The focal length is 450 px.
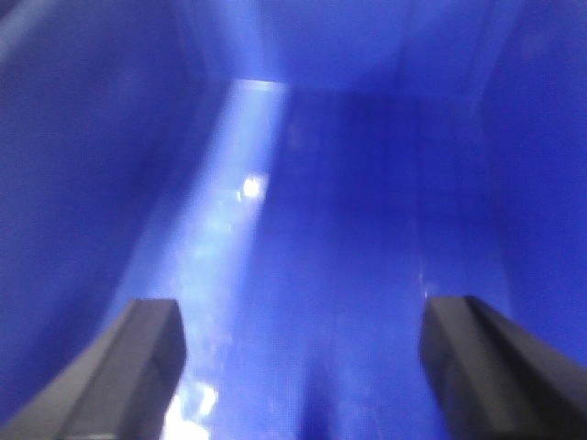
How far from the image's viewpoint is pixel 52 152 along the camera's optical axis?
0.277 meters

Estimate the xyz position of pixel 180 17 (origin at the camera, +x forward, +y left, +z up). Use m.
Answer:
(0.433, 0.106, 0.177)

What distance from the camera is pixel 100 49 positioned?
318 mm

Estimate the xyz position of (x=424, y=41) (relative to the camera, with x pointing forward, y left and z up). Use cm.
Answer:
(42.6, -12.2, 15.2)

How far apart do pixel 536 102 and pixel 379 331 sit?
0.201 meters

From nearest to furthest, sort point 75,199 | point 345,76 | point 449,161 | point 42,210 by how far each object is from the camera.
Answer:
point 42,210 < point 75,199 < point 449,161 < point 345,76

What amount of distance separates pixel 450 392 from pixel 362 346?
22.8cm

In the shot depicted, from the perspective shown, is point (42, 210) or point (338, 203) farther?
point (338, 203)

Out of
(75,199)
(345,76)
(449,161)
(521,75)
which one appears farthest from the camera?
(345,76)

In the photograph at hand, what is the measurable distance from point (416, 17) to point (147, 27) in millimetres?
234

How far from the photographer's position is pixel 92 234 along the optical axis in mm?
328

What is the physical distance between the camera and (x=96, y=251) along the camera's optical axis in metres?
0.336

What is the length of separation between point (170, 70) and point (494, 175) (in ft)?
1.024

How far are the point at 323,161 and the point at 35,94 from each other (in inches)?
9.45

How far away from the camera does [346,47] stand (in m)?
0.441

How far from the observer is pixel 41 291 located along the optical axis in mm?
278

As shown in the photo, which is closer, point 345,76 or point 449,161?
point 449,161

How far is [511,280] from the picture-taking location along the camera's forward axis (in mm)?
335

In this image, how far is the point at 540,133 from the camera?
0.321m

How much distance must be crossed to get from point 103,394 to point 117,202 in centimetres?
30.4

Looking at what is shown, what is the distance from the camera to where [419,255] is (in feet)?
1.172

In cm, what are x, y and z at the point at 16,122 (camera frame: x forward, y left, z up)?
(24.5, 14.7, 4.4)

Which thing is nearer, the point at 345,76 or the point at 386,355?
the point at 386,355
